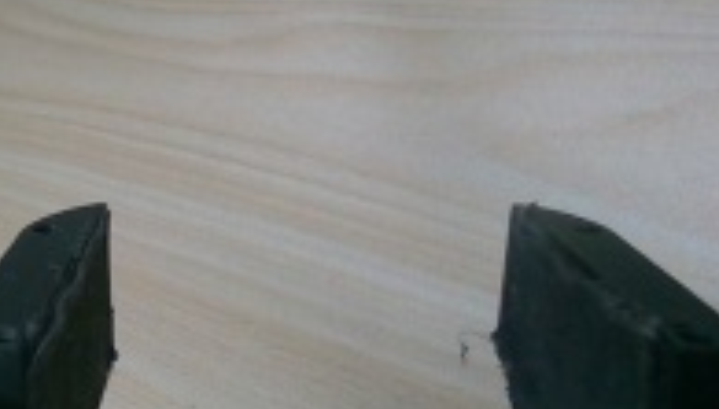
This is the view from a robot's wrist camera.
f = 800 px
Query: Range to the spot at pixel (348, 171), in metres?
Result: approx. 0.193 metres
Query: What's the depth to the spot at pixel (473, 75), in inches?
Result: approx. 7.6 inches
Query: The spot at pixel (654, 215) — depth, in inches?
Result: approx. 6.4 inches
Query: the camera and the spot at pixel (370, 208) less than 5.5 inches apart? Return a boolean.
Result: false
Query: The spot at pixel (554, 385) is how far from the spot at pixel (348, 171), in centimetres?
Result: approx. 10.8 centimetres
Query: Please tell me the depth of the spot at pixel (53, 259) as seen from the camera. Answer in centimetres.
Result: approx. 8.2 centimetres
